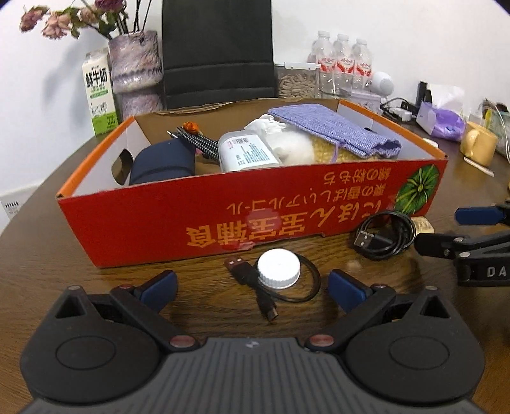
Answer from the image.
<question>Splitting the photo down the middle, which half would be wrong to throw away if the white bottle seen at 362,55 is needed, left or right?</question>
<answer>right</answer>
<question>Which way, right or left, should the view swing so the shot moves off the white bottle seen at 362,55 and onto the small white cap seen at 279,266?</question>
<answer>left</answer>
